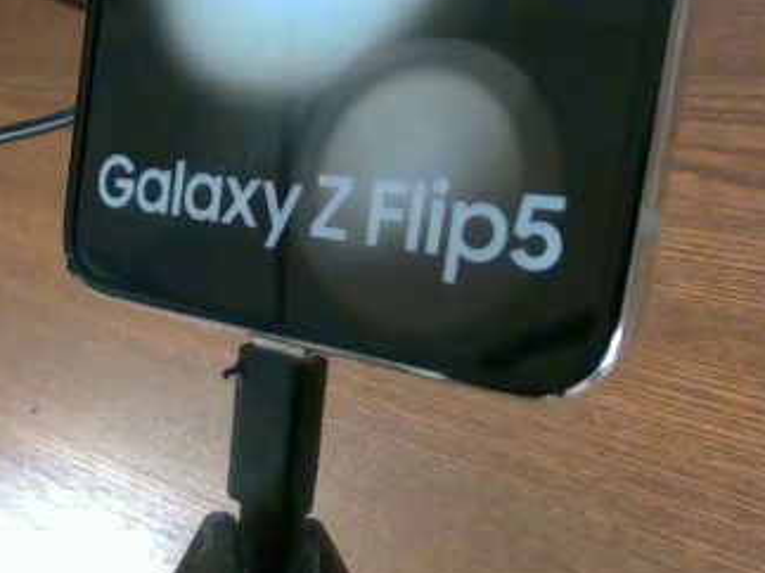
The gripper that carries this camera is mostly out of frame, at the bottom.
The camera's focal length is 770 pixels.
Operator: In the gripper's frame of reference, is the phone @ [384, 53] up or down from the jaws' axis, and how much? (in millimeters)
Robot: 59 millimeters up
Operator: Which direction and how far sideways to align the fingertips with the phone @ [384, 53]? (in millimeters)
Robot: 12 millimeters to the right
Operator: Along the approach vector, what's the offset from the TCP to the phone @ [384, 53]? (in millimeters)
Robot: 10 millimeters
